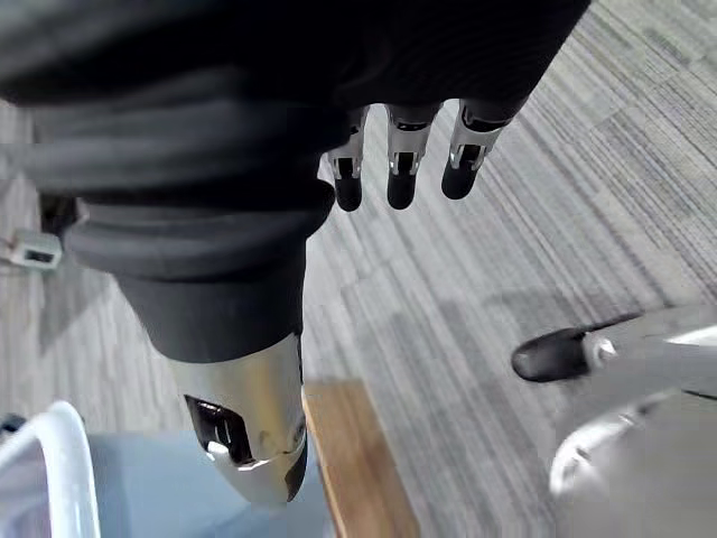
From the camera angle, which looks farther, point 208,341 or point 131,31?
point 208,341

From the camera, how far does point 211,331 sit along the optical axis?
65mm

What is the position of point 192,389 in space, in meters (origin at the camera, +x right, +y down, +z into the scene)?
(-0.036, 0.024, 0.076)

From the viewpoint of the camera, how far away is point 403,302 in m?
0.67

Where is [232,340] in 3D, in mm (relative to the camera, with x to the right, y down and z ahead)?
(-24, 12, 68)

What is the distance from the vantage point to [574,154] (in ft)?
1.85

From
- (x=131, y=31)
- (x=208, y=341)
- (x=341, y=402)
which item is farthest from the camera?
(x=341, y=402)

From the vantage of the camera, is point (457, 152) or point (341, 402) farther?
point (341, 402)

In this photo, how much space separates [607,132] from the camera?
54.4cm

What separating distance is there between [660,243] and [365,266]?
481 mm

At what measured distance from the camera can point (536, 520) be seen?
0.51 metres

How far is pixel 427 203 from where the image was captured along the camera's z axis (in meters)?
0.68

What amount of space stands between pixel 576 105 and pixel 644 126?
0.11 meters

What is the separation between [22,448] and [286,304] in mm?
387

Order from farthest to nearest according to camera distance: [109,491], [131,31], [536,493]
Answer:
[536,493] → [109,491] → [131,31]

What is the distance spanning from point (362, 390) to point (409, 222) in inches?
14.01

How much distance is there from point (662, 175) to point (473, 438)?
501 millimetres

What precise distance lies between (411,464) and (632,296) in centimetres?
44.9

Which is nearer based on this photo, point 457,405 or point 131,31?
point 131,31

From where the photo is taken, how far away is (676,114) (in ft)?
1.65

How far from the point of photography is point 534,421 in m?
0.53

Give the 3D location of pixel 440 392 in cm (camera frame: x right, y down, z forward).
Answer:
(16.2, 20.1, 60.7)

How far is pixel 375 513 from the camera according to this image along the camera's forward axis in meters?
0.59
